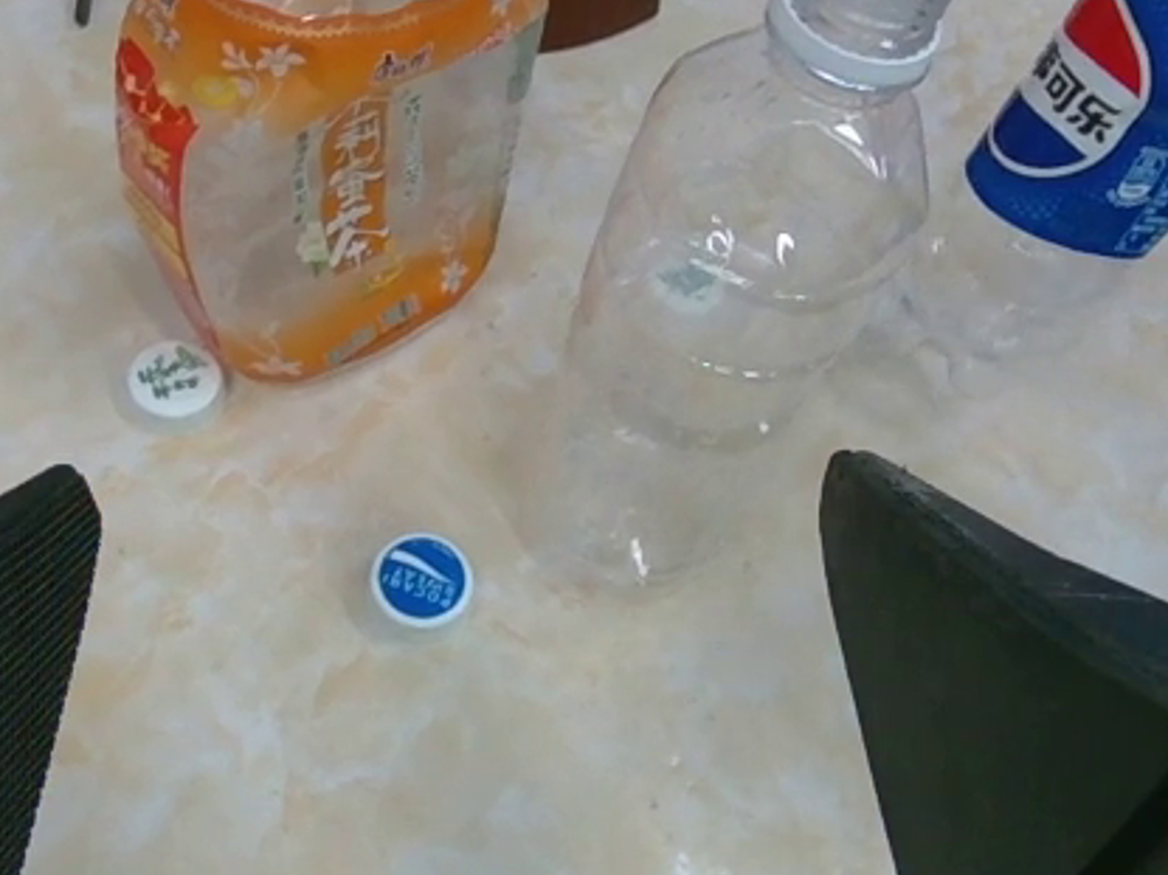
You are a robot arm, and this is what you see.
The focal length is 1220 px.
(1) Which is longer when measured in real life, the blue label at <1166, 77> or the blue cap at <420, 578>?
Solution: The blue label
(2) In the photo, does the blue cap at <420, 578> lie right or left of the blue label?
Solution: Left
(3) In image coordinates, must the blue label move up or down to reach the blue cap at <420, 578>?
Solution: Down
